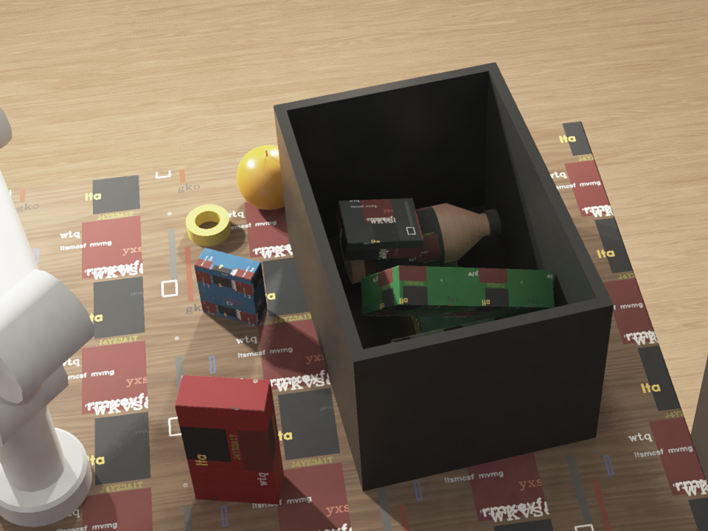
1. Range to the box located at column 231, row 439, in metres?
roughly 1.45 m
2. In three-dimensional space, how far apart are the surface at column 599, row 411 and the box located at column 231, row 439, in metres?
roughly 0.39 m
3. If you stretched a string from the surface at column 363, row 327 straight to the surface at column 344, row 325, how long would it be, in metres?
roughly 0.28 m
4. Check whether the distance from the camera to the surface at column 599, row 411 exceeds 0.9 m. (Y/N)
Y
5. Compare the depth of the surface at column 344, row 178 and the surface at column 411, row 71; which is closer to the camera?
the surface at column 344, row 178
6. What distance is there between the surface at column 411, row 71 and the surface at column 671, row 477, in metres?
roughly 1.93 m
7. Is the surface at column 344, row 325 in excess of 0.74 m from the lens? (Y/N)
Y
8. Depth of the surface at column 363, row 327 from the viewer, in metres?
roughly 1.69 m
